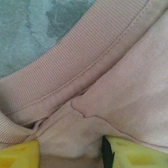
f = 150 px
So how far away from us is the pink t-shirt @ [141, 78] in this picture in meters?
0.080 metres
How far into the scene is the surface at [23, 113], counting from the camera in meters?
0.078 metres
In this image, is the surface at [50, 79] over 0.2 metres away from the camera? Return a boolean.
false
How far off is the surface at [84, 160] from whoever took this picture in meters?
0.092 metres
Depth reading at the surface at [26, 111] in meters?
0.078 metres
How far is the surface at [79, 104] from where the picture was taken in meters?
0.078 metres
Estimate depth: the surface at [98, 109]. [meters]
0.080 metres
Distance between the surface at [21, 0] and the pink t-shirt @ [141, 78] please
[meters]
0.068 metres
